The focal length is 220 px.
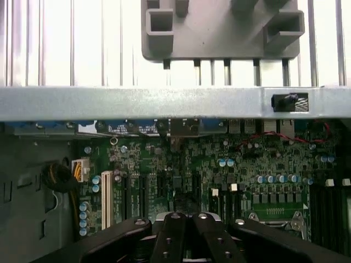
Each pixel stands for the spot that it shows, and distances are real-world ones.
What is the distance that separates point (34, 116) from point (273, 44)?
27.1 cm

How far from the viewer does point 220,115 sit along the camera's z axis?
0.351 feet

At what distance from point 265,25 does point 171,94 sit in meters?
0.24

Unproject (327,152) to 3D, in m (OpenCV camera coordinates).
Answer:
(0.190, 0.023, 0.265)

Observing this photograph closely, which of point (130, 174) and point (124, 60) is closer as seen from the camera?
point (130, 174)

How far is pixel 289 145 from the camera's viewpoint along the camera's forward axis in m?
0.26

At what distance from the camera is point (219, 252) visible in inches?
2.98

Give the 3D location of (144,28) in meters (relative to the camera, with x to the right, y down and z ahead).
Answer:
(-0.039, -0.136, 0.278)

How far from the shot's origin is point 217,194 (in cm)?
23.8

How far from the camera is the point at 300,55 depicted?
0.954ft

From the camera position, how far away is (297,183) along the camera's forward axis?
0.26 metres

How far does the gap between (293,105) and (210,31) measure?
0.685ft

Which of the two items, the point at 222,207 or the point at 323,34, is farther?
the point at 323,34

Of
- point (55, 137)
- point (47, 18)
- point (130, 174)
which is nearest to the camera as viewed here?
point (55, 137)

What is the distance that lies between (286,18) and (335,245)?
277 millimetres

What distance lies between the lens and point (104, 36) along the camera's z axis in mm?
279

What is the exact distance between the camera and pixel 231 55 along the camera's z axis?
280mm

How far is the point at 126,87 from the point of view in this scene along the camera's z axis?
10.5cm

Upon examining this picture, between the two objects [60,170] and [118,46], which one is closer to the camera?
[60,170]

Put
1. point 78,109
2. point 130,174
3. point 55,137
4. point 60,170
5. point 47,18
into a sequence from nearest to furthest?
1. point 78,109
2. point 55,137
3. point 60,170
4. point 130,174
5. point 47,18

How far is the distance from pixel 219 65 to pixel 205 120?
0.575 feet

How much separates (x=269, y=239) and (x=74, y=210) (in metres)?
0.22

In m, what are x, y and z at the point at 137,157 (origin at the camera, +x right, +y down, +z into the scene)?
(-0.045, 0.028, 0.253)
